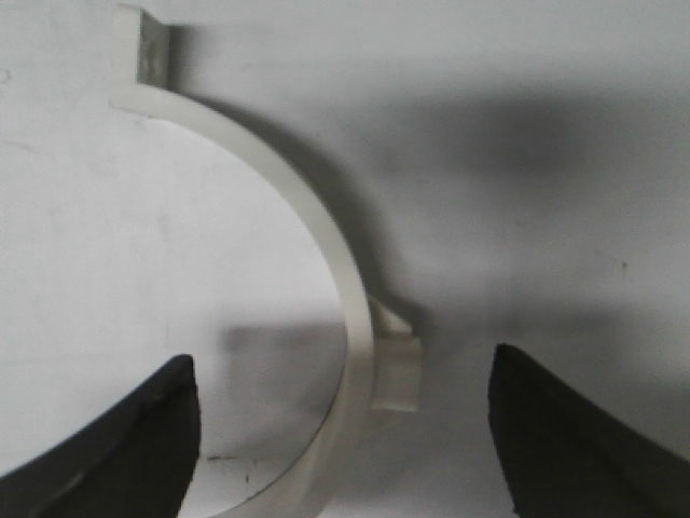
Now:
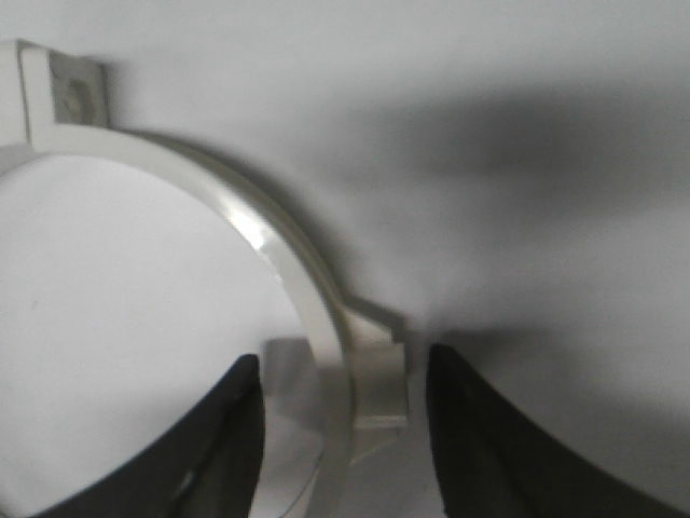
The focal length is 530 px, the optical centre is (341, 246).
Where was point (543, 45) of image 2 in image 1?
out of view
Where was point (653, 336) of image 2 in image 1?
out of view
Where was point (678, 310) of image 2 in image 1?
out of view
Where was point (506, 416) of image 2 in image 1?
on the gripper
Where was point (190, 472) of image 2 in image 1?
on the gripper
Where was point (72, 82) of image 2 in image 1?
moved
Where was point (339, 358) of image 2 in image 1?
moved
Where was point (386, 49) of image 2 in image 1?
out of view
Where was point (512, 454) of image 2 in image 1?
on the gripper
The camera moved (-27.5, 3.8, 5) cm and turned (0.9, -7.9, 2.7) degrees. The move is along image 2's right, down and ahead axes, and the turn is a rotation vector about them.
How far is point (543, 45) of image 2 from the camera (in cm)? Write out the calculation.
Match in image 1: out of view, so can't triangulate
Estimated depth ≈ 10.9 cm
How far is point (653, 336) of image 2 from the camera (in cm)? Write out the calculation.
Match in image 1: out of view, so can't triangulate
Estimated depth ≈ 11.4 cm
